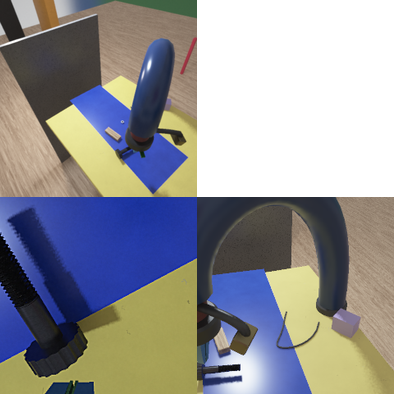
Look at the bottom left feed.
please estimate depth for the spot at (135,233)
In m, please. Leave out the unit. 0.220
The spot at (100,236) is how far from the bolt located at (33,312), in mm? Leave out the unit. 60
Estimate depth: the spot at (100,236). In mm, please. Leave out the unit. 225
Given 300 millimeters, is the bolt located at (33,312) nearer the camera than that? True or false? true
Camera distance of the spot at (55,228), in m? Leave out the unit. 0.227
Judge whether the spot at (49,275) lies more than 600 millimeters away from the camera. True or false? false
